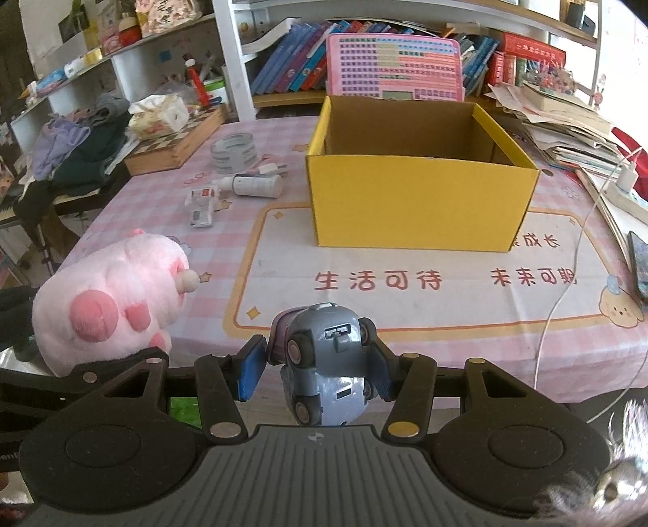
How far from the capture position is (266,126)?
0.637m

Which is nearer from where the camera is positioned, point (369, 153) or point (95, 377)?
point (95, 377)

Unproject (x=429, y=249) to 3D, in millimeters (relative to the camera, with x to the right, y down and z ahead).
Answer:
(132, -24, 330)

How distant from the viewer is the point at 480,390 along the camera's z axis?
66mm

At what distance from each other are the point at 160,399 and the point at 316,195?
25.7 centimetres

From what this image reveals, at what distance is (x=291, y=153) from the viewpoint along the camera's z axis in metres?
0.522

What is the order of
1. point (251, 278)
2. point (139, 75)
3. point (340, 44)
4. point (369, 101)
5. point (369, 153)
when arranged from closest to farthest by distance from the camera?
point (251, 278) → point (369, 101) → point (369, 153) → point (340, 44) → point (139, 75)

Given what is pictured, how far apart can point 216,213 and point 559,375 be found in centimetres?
49.1

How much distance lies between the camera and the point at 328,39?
545 millimetres

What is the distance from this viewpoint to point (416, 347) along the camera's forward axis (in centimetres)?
25.4

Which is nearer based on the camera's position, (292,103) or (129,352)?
(129,352)

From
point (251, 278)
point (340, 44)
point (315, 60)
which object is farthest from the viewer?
point (315, 60)

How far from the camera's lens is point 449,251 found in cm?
32.5

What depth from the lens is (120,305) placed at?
0.107m

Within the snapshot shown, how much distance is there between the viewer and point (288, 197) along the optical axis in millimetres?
425

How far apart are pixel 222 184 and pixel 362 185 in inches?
9.74

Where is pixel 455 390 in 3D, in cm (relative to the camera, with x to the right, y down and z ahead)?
(4.5, 3.8, 8.3)

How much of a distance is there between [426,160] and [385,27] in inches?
21.84

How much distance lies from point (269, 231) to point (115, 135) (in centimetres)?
55.7

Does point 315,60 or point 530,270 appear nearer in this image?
point 530,270

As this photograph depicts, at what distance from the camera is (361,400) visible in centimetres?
12.3

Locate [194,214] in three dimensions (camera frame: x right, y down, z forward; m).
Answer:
(-0.166, -0.077, 0.390)

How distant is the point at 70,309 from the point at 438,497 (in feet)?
0.434
